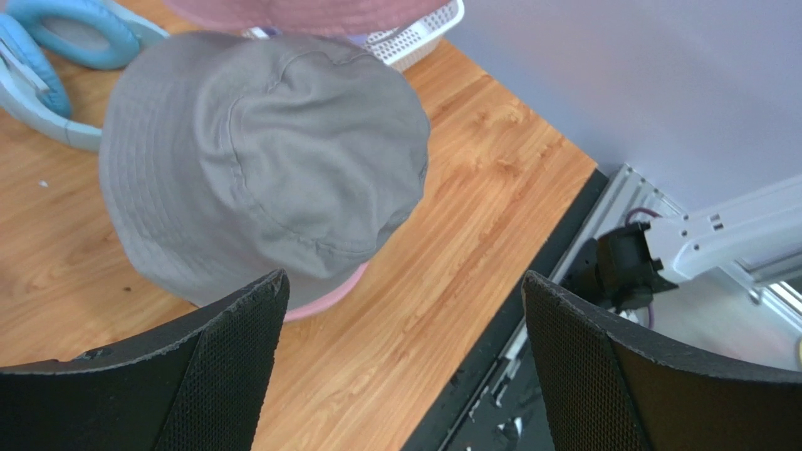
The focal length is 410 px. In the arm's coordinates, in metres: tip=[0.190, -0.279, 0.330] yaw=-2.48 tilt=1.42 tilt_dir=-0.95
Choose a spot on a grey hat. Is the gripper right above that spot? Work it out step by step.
Grey hat: pixel (265, 154)
Where the gripper would land: (317, 402)
Gap right in the image ≈ -0.066 m
Gap up in the image ≈ 0.092 m
Image right, in the arm's axes = (cos(yaw), sin(yaw)) = (cos(-2.48), sin(-2.48)) = (-0.789, -0.614)
Image up, in the arm's axes = (-sin(yaw), cos(yaw)) = (0.614, -0.789)
Move = gap right × image right + gap up × image up = -0.066 × (-0.789, -0.614) + 0.092 × (0.614, -0.789) = (0.109, -0.032) m
Target = tip + move = (0.190, -0.279) + (0.109, -0.032) = (0.299, -0.311) m
Distance to move = √(0.109² + (-0.032)²) = 0.114 m
Lined up (within 0.02 m)? 0.114 ≥ 0.02, so no
